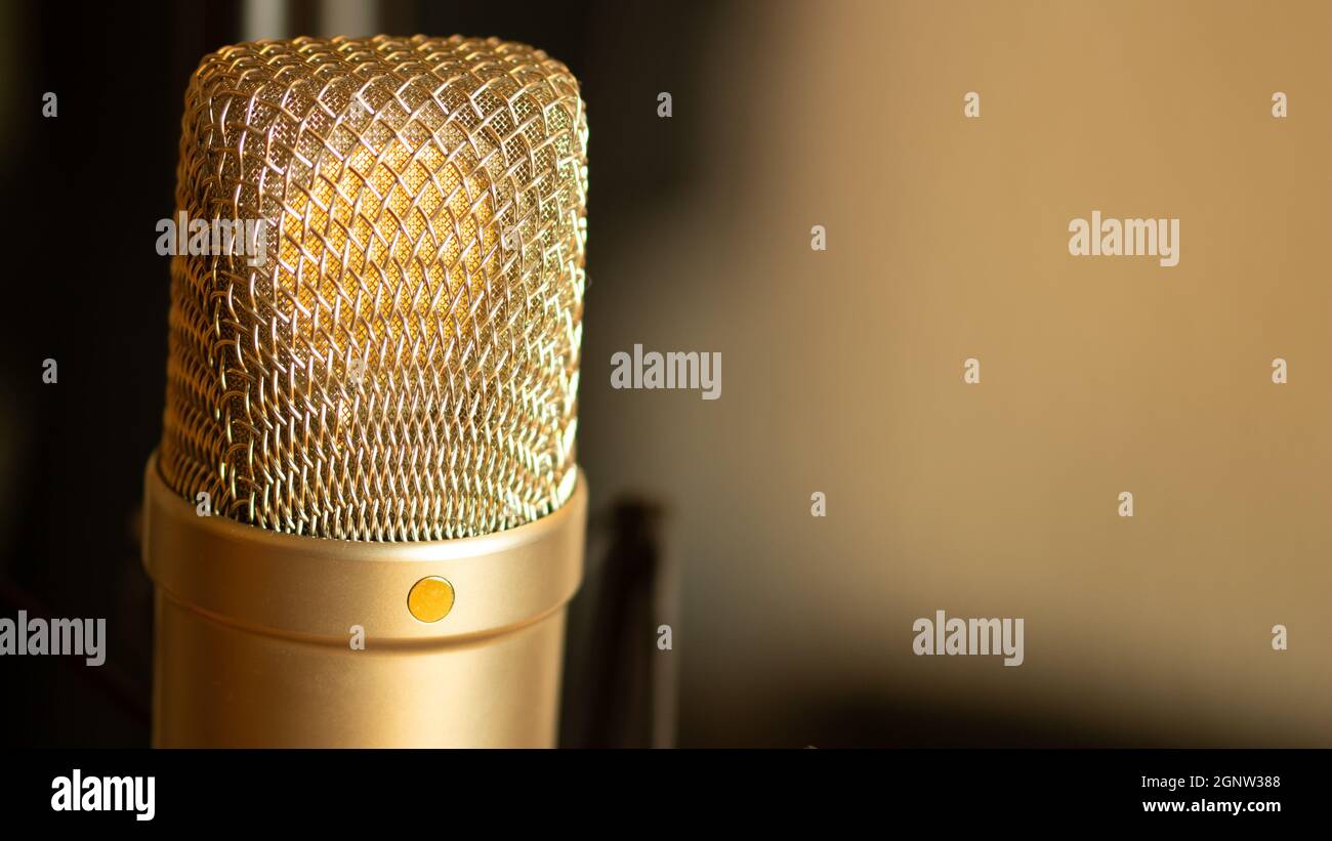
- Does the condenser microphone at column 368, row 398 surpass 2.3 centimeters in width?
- Yes.
